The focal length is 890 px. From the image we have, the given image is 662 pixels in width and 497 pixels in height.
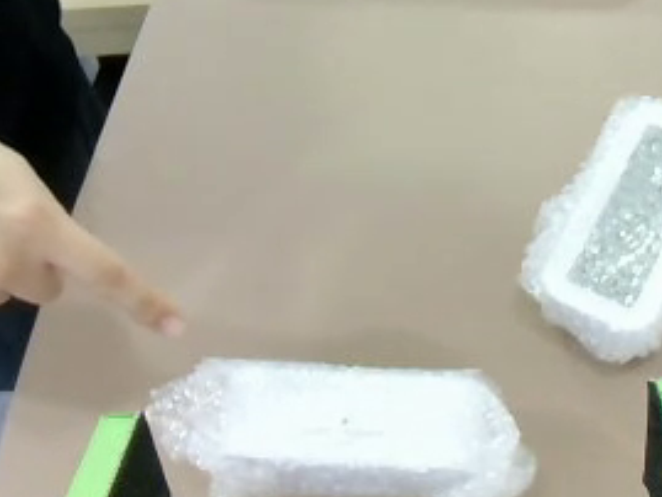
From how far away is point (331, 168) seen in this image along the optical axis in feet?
1.965

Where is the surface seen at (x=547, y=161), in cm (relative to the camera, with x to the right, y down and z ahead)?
(14.2, -5.6, 57.3)

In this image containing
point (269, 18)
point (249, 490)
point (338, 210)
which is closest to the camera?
point (249, 490)

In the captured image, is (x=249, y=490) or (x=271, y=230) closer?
(x=249, y=490)

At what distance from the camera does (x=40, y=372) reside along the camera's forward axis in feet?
1.830

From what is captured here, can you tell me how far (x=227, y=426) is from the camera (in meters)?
0.436

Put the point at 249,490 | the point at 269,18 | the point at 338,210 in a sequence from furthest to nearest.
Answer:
the point at 269,18 > the point at 338,210 > the point at 249,490

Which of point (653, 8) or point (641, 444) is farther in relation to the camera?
point (653, 8)

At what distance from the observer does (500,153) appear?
22.93 inches

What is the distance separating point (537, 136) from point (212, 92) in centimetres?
23.9

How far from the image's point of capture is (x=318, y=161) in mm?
604

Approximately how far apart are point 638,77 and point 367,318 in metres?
0.257

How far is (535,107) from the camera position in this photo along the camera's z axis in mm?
595

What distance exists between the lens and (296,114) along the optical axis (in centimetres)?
62.6

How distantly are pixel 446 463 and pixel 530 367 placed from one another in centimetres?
12.0

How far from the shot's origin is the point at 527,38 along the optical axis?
62.6 cm

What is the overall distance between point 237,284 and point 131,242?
85mm

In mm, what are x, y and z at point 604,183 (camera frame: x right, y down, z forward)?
(154, -36, 489)

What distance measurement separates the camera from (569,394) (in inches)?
19.45

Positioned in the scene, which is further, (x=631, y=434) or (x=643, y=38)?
(x=643, y=38)

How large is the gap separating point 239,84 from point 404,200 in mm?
163

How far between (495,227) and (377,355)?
0.365 feet

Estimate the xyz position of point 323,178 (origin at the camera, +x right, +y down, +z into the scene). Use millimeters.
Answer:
(-5, -47, 595)
